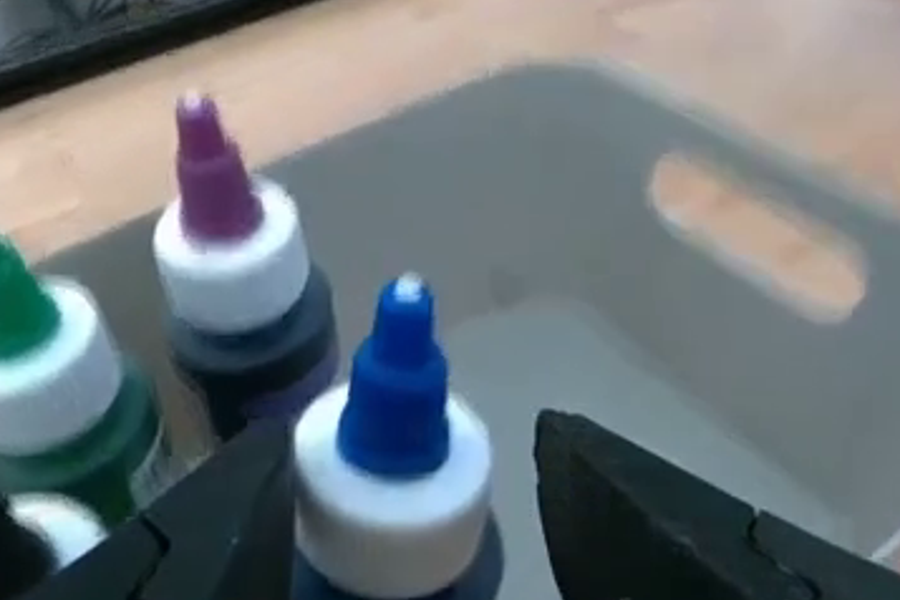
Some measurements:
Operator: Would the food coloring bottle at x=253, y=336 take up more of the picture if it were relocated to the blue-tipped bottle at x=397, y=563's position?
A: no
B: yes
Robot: B
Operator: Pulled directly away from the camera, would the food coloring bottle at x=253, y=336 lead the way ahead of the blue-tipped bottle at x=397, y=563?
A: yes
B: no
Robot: A
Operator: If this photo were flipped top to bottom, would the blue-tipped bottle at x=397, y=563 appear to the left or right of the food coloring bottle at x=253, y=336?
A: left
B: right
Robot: B
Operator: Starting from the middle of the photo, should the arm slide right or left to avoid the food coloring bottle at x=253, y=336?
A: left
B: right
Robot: B
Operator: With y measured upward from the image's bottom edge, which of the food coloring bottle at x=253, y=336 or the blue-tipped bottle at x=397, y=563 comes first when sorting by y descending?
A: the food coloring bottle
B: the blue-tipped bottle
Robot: A
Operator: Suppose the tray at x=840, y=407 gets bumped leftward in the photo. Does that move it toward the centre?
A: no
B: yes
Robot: B
